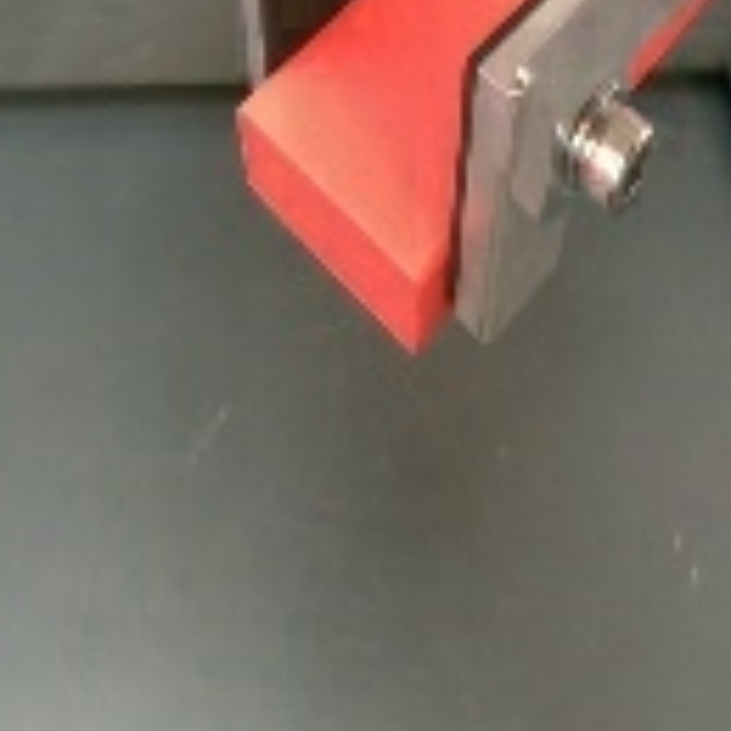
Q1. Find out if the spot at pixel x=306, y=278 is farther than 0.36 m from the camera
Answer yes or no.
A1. No.

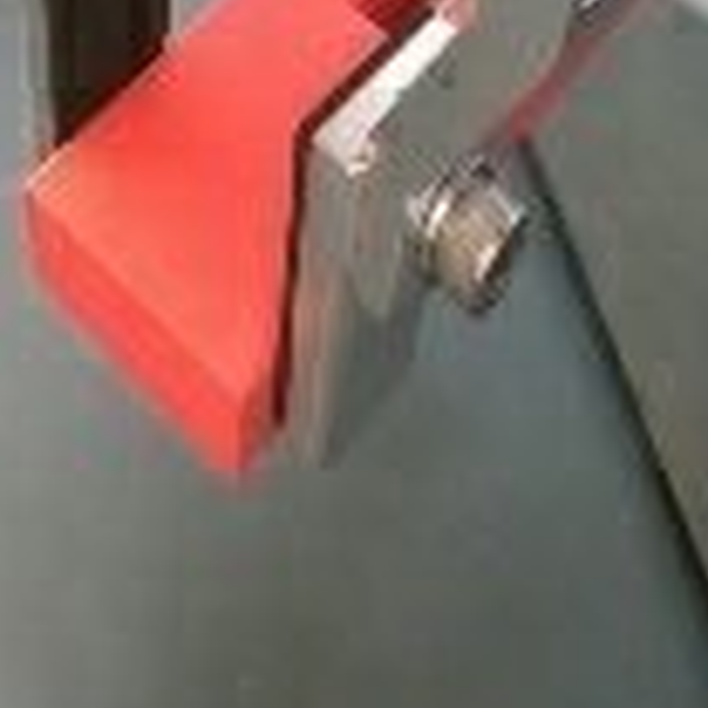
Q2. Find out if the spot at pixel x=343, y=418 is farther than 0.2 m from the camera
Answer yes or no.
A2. No.

